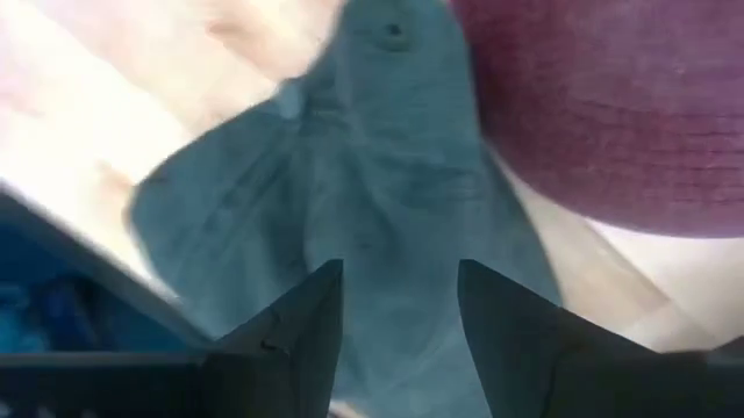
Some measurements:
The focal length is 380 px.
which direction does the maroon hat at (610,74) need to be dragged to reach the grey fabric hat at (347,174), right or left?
left

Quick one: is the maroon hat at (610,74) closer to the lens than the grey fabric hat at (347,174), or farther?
closer

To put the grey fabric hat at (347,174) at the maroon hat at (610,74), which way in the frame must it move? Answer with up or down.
up

